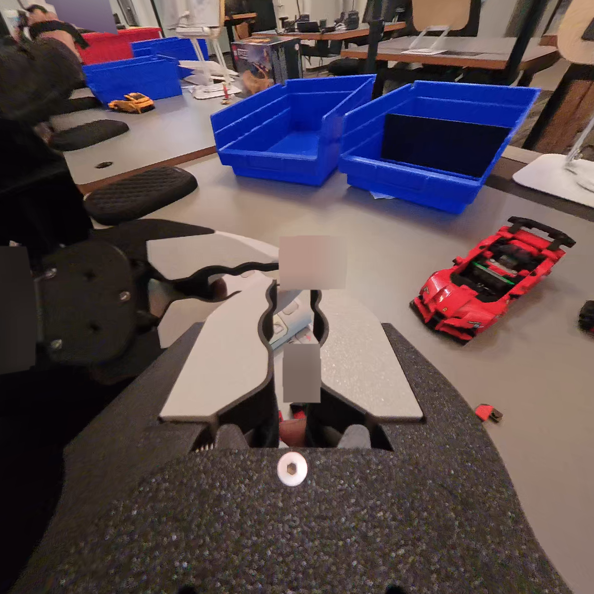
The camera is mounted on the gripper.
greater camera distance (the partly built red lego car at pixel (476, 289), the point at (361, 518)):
the partly built red lego car at pixel (476, 289)
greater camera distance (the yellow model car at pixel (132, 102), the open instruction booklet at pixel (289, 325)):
the yellow model car
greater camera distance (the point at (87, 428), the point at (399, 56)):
the point at (399, 56)
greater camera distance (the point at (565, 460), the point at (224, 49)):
the point at (224, 49)
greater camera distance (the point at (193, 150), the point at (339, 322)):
the point at (193, 150)
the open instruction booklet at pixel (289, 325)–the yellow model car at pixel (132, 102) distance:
98.3 centimeters
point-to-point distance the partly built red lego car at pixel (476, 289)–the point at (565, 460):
14.4 centimeters
